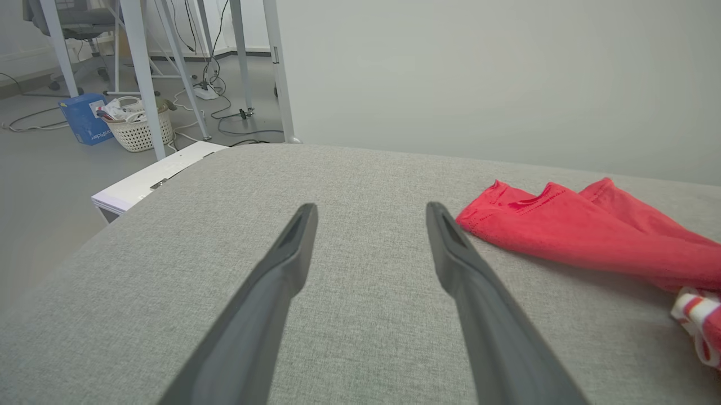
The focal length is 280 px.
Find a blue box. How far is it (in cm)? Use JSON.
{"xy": [85, 117], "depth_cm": 115.8}
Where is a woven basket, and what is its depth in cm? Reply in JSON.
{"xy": [137, 126], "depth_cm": 111.0}
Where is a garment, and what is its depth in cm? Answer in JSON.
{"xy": [586, 236], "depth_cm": 22.4}
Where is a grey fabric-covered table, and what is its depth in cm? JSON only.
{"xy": [360, 168], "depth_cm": 35.7}
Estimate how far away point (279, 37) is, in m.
0.57
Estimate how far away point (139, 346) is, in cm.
17.6
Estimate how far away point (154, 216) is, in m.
0.29
